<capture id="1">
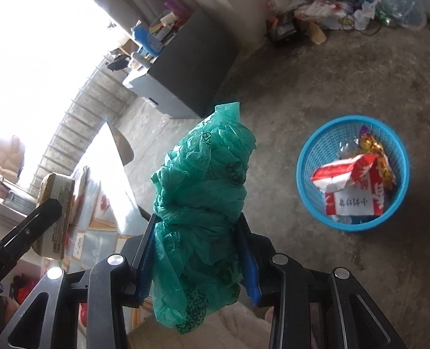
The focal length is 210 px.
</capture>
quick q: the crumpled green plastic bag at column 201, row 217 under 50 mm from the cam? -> No.
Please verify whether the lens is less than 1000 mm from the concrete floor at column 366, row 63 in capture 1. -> Yes.
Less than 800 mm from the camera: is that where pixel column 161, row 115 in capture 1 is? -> No.
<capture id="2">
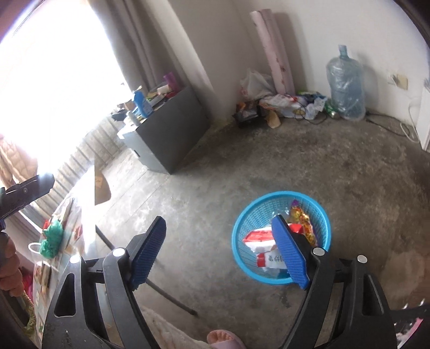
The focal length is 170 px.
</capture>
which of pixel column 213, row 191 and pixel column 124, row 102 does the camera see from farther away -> Pixel column 124, row 102.
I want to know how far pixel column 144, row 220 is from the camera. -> Roughly 885 mm.
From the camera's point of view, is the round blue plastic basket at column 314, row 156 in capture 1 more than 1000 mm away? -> No.
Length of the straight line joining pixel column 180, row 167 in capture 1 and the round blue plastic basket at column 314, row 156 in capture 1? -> Roughly 437 mm.
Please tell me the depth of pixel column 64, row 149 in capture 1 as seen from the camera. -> Roughly 1972 mm.
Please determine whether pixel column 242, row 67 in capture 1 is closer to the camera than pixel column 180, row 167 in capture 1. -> No.
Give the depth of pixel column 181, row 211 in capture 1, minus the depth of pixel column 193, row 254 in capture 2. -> -543 mm.
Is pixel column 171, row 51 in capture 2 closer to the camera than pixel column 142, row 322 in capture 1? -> No.
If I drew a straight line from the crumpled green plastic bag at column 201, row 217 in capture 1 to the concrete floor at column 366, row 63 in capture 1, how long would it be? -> Roughly 946 mm.
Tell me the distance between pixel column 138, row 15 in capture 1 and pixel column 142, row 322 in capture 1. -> Roughly 1490 mm.
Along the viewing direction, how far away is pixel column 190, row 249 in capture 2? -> Roughly 664 mm.
